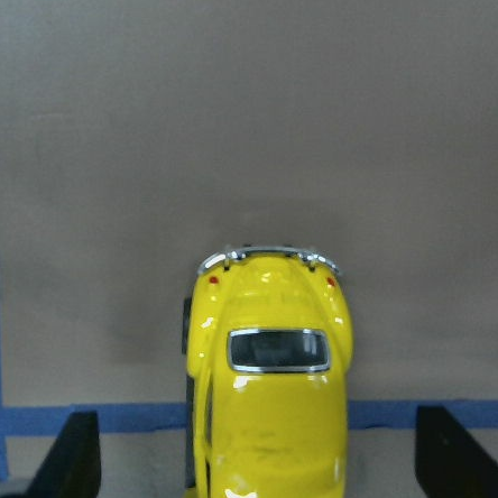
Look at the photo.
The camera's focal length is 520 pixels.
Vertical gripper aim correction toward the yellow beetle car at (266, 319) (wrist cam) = up
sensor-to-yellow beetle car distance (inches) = 5
